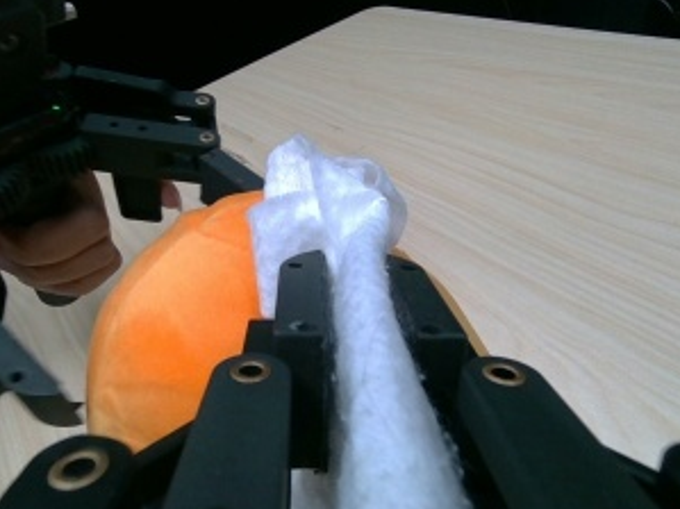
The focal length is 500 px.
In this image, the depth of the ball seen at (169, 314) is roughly 10.8 cm.
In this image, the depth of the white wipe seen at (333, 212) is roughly 13.1 cm.
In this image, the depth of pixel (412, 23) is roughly 59.7 cm.
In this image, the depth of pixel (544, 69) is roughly 44.5 cm.
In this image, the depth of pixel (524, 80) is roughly 43.7 cm.
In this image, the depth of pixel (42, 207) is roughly 18.7 cm.
